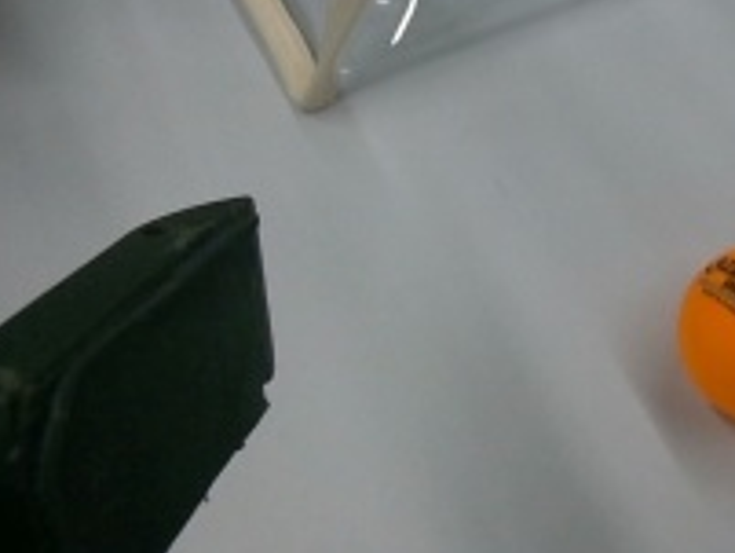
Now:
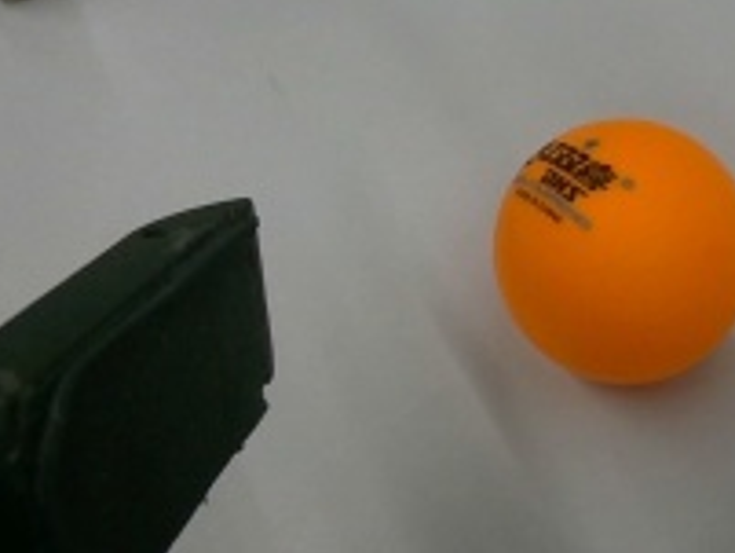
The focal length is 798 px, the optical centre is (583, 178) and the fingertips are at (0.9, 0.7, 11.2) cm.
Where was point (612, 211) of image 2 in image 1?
out of view
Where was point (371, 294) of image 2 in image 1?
[577, 351]
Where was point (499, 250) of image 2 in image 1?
[685, 329]
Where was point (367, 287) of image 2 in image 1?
[574, 346]
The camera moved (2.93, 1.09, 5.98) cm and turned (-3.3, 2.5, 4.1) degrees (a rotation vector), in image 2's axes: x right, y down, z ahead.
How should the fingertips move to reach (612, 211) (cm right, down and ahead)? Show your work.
Same point in image 1: out of view, so can't triangulate
Estimated depth ≈ 10.4 cm
Right of the camera = (x − centre x) × depth ÷ focal length = (612 − 583) × 10.4 ÷ 798 = 0.4 cm
Down from the camera = (y − centre y) × depth ÷ focal length = (211 − 178) × 10.4 ÷ 798 = 0.4 cm
From the fingertips = (right, down, depth) − fingertips = (0.4, 0.4, 10.4) − (0.9, 0.7, 11.2) = (-0.5, -0.3, -0.8) cm
Between the fingers? yes
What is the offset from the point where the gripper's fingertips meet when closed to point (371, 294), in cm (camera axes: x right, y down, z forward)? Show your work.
Same point in image 1: (577, 351)
Lens distortion: small
Without the rotation = (577, 351) rotated by (3.3, -2.5, -4.1) degrees = (553, 305)
Parallax in x = 553 − 371 = 182 px
Pixels from centre = 553 − 583 = -30 px
Depth = (focal length × move right − pixels from centre × move ahead) ÷ parallax = (798 × 2.93 − (-30) × 5.98) ÷ 182 = (2338.14 − (-179.4)) ÷ 182 = 2517.54 ÷ 182 = 13.8 cm
Right of the camera = (x − centre x) × depth ÷ focal length = (371 − 583) × 13.8 ÷ 798 = -3.7 cm
Down from the camera = (y − centre y) × depth ÷ focal length = (294 − 178) × 13.8 ÷ 798 = 2.0 cm
From the fingertips = (right, down, depth) − fingertips = (-3.7, 2.0, 13.8) − (0.9, 0.7, 11.2) = (-4.6, 1.3, 2.6) cm
Between the fingers? no
